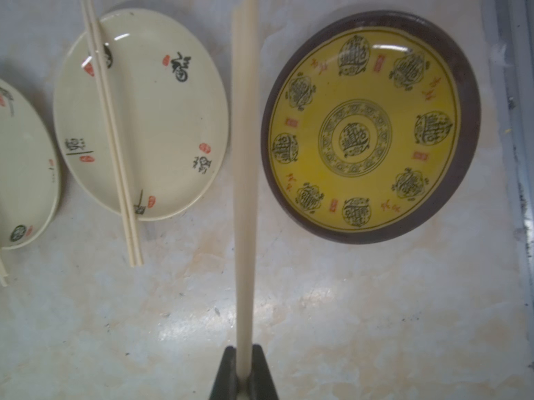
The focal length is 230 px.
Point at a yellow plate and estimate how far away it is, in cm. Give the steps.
Position in the image: (469, 106)
Edge pixels: (287, 62), (454, 191)
Size in the image = √((454 - 287)² + (191 - 62)²) = 211 px
True size ≈ 15.0 cm
Distance from the camera = focal length · true size / size in the image = 230 · 15.0 / 211 = 16.4 cm
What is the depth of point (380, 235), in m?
0.181
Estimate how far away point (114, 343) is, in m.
0.257
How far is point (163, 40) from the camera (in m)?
0.181
